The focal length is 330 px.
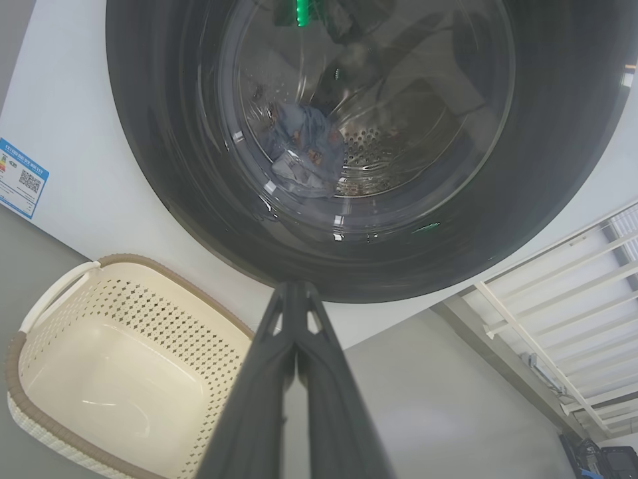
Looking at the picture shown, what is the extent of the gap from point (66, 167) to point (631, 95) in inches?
25.19

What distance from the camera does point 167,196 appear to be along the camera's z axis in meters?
0.382

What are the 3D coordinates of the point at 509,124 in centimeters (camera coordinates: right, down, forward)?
(19.4, -11.7, 33.7)

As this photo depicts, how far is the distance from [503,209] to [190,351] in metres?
0.498

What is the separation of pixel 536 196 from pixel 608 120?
8.9cm

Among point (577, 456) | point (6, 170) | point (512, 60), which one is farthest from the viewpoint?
point (577, 456)

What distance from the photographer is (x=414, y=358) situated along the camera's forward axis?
3.895 feet

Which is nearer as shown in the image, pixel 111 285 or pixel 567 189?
pixel 567 189

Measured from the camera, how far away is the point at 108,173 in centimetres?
40.2

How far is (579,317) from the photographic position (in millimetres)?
1637

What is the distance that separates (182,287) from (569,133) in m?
0.497

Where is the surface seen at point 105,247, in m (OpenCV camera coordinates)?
(-0.326, 0.013, 0.477)

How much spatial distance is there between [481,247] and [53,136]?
53.5 centimetres

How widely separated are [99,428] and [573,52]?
667 millimetres

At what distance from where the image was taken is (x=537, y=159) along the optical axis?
0.340 m

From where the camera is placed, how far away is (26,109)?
0.360 meters

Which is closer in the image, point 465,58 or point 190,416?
point 465,58

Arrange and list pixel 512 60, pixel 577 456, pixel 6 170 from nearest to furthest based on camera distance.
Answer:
pixel 512 60, pixel 6 170, pixel 577 456

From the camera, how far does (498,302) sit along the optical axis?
5.421 ft

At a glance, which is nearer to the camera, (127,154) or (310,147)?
(127,154)

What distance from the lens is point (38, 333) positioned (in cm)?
32.8

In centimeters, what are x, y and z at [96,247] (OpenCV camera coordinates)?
(-34.2, 1.3, 47.9)

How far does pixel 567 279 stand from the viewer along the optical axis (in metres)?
1.565
